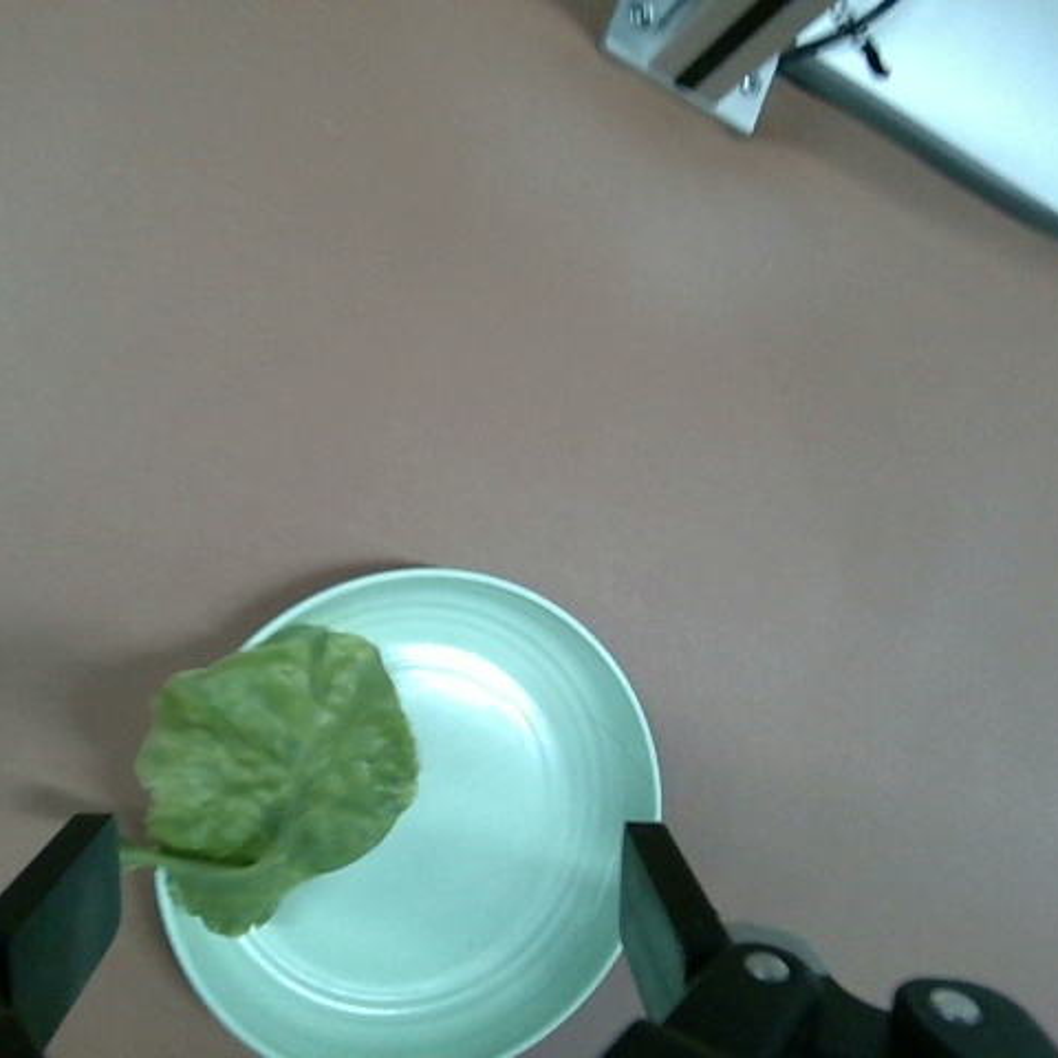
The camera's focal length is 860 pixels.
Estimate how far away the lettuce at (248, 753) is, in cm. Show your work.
Physical size ≈ 8.2 cm
Endpoints: (211, 669), (303, 879)
Apparent size = √((303 - 211)² + (879 - 669)²) = 229 px
Distance = focal length × physical size / apparent size = 860 × 8.2 / 229 = 30.8 cm
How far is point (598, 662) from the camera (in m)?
0.34
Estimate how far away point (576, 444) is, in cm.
35.6
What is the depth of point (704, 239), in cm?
37.3
